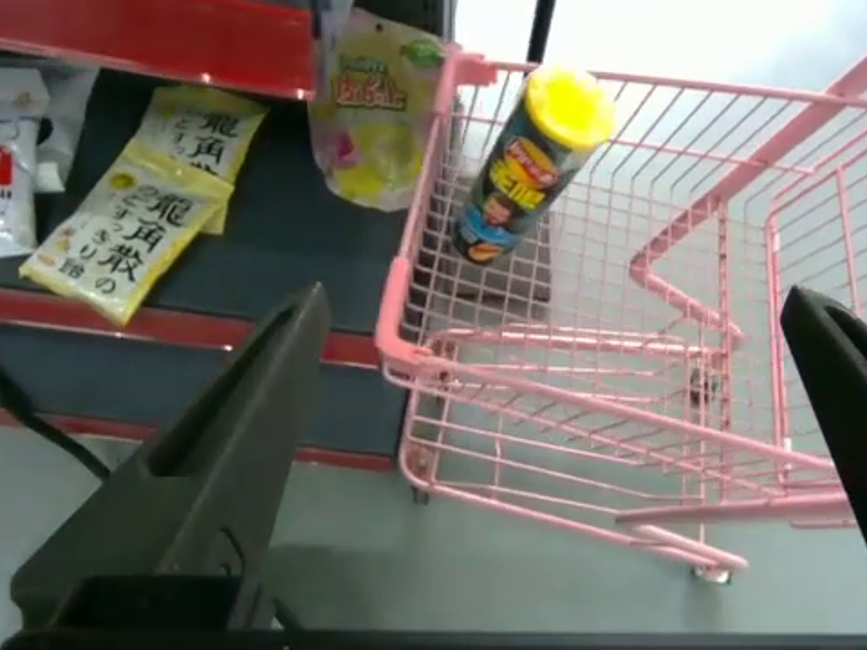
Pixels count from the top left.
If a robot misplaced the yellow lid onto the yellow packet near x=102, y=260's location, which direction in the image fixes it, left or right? Right
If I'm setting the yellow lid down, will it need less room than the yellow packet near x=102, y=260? Yes
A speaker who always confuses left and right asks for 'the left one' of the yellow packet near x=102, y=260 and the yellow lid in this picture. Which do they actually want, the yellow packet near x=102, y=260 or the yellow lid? The yellow lid
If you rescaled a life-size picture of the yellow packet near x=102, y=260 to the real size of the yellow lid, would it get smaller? Yes
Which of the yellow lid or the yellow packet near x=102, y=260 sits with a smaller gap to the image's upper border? The yellow lid
